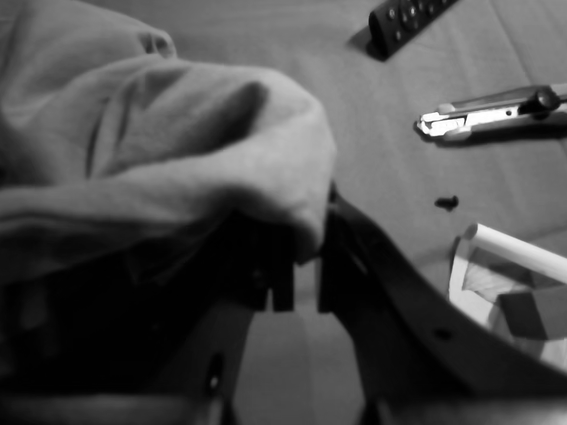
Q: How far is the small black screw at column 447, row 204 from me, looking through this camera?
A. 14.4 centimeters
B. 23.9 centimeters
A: B. 23.9 centimeters
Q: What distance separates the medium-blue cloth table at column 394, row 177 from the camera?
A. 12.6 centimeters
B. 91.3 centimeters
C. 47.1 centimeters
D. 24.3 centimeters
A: D. 24.3 centimeters
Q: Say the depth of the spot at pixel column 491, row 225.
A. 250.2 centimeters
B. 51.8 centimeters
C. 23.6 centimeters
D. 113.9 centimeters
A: C. 23.6 centimeters
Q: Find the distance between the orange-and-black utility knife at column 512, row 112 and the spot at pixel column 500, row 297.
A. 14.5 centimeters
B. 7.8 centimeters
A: A. 14.5 centimeters
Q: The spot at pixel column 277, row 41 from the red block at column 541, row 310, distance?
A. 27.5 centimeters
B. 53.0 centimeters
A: A. 27.5 centimeters
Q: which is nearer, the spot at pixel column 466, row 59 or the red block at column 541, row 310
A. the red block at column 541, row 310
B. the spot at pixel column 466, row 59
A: A. the red block at column 541, row 310
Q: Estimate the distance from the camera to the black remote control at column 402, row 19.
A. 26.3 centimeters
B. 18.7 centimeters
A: A. 26.3 centimeters
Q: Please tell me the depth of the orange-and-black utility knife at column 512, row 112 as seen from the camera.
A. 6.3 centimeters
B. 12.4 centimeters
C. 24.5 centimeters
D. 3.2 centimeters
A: C. 24.5 centimeters
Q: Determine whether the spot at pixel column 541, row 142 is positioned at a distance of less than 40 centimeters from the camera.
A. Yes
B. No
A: A. Yes
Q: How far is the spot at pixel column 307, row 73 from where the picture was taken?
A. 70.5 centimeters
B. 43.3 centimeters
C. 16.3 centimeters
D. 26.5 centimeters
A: D. 26.5 centimeters
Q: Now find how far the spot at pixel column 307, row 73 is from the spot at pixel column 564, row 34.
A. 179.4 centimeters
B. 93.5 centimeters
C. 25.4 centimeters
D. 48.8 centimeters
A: C. 25.4 centimeters
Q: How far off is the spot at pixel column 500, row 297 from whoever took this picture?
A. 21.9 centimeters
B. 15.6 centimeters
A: A. 21.9 centimeters
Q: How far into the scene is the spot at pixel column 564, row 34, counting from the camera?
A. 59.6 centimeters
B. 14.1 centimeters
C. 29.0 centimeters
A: C. 29.0 centimeters
